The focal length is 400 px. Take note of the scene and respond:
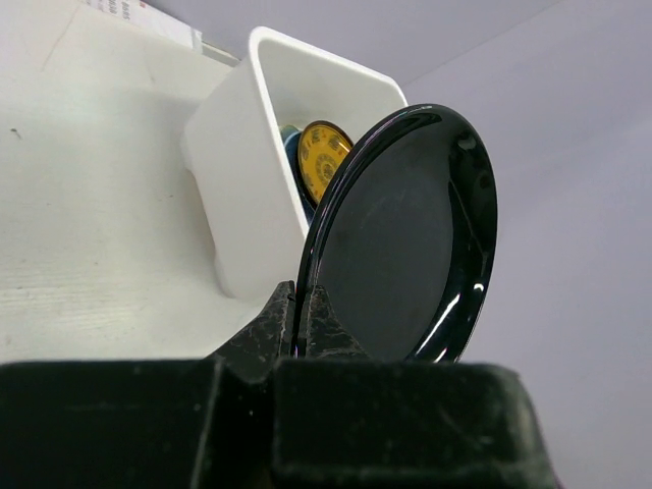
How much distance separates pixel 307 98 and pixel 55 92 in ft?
0.962

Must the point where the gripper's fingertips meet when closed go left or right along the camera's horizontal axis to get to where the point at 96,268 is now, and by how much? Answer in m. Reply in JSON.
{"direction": "left", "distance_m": 0.203}

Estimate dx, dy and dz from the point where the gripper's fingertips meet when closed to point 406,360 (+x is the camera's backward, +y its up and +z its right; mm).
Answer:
(-69, -44, 54)

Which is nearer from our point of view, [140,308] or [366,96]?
[140,308]

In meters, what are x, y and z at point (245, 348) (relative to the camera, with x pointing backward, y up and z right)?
(-0.086, -0.021, -0.016)

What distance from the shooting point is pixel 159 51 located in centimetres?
49.3

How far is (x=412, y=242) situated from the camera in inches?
8.00

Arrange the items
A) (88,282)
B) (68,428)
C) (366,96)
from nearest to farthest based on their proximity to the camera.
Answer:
1. (68,428)
2. (88,282)
3. (366,96)

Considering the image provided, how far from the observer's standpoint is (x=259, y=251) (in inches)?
15.75

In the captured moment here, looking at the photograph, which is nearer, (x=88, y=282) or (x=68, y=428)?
(x=68, y=428)

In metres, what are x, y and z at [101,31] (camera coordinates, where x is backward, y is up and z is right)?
(-0.438, 0.241, -0.240)

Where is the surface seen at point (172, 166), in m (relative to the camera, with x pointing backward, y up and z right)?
(-0.466, 0.096, -0.170)

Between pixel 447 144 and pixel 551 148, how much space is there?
581 millimetres

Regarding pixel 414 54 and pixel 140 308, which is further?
pixel 414 54

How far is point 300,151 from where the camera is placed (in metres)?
0.538

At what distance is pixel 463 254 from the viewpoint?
9.22 inches

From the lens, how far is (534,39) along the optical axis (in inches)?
26.59

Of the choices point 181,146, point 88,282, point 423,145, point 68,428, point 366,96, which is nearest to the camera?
point 68,428

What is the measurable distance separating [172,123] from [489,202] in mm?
395

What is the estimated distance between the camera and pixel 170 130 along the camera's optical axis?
476mm

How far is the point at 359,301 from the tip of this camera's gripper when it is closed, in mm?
42

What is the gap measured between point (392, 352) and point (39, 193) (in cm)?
33.6

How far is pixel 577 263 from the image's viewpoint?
0.643 m

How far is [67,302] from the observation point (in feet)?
1.136

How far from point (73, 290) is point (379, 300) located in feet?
0.964

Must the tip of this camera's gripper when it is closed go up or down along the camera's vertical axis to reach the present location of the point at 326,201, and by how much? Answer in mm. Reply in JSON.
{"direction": "up", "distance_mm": 34}

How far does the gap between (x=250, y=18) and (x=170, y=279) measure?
39.0cm
